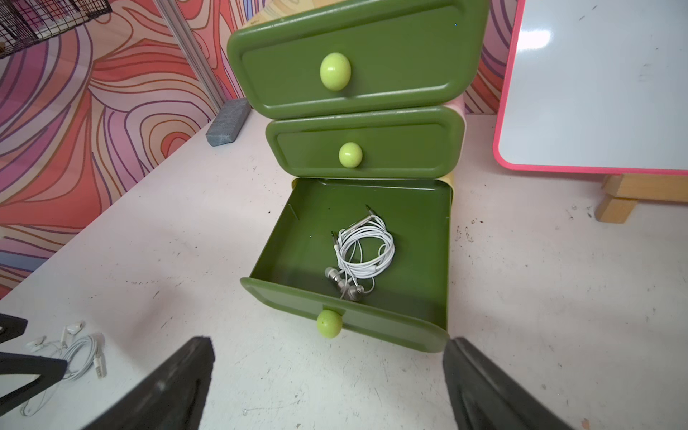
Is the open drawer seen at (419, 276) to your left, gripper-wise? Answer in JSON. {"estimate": false}
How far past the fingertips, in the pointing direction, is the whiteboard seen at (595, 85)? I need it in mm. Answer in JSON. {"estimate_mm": 184}
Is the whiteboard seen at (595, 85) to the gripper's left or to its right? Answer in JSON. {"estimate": "right"}
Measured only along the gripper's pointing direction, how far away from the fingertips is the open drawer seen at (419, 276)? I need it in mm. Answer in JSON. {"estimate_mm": 149}
